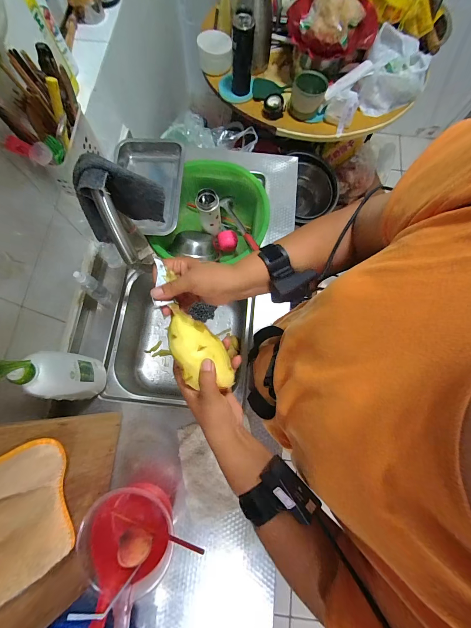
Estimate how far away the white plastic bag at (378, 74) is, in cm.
78.2
